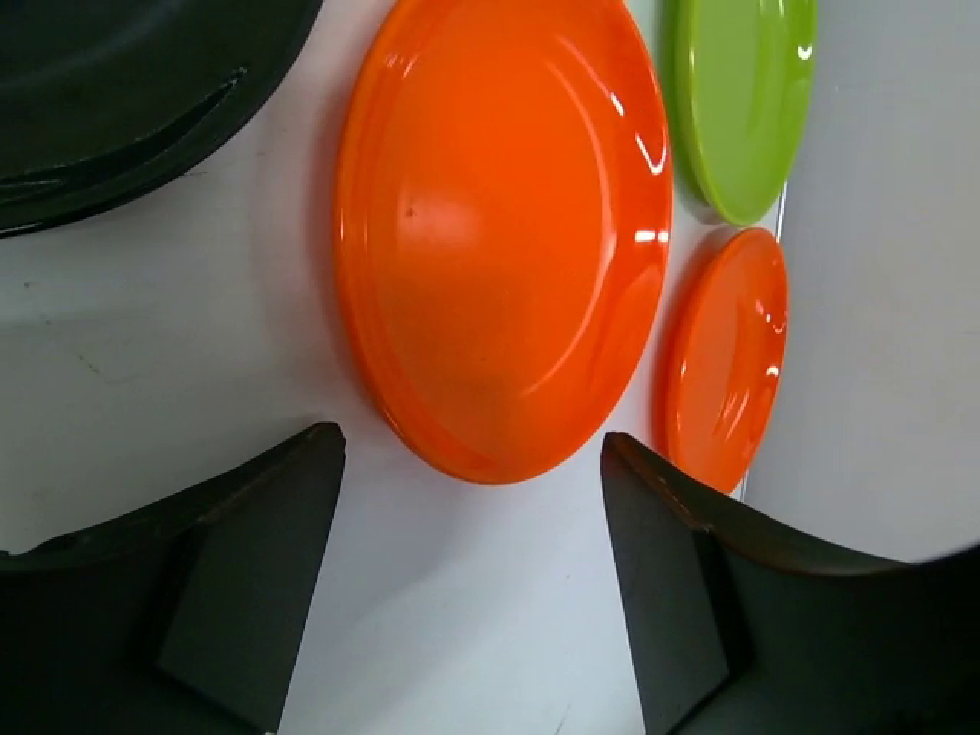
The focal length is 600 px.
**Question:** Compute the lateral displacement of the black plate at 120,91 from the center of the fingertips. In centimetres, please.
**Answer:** 5 to the left

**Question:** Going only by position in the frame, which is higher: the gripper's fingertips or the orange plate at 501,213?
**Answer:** The orange plate at 501,213

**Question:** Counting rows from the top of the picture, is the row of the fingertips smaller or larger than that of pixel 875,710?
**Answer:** Smaller

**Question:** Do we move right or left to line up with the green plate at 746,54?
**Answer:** right

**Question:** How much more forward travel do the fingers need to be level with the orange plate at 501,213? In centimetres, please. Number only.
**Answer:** 7

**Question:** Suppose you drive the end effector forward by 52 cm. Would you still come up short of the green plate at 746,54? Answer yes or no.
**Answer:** No

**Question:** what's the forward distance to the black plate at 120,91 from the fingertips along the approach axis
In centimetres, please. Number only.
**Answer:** 1

